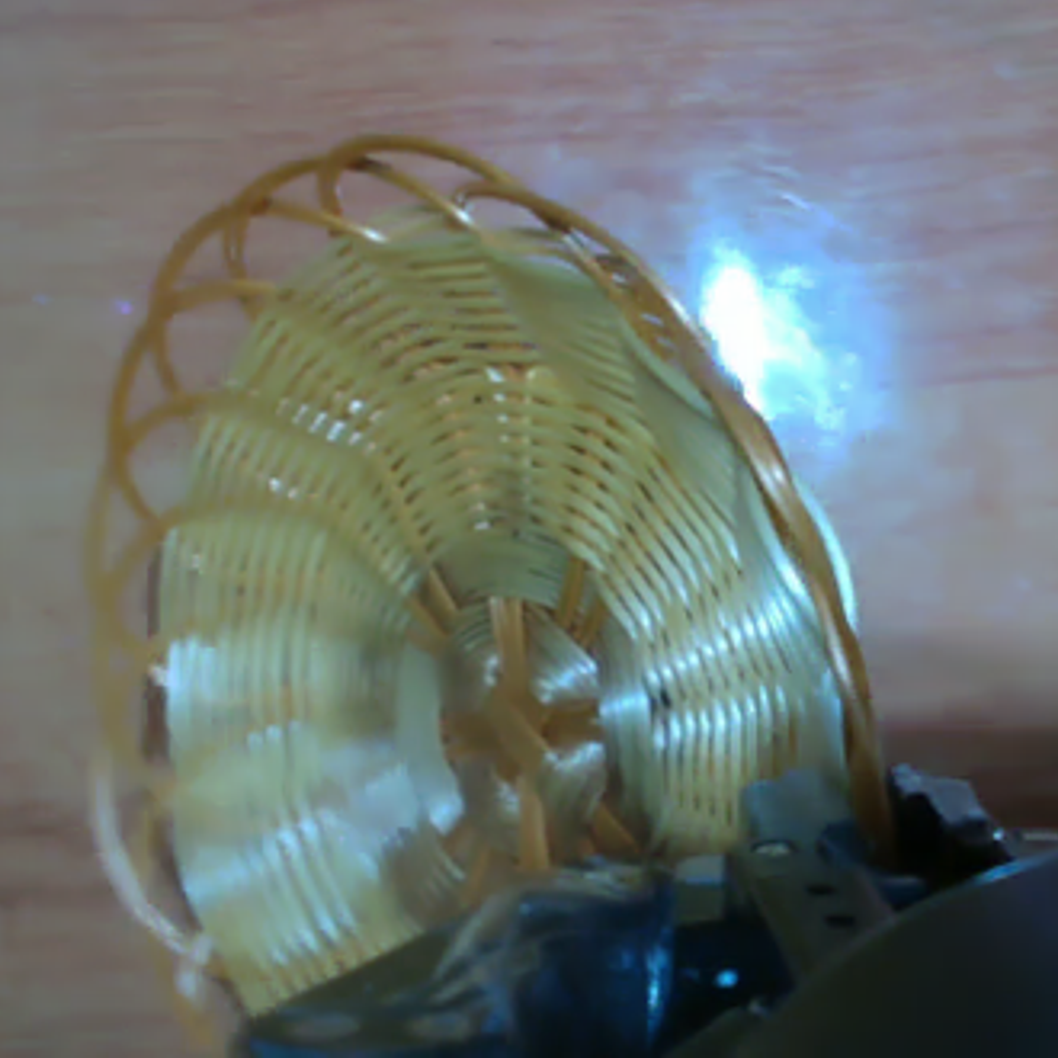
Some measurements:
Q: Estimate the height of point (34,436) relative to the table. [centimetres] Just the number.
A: 0.0
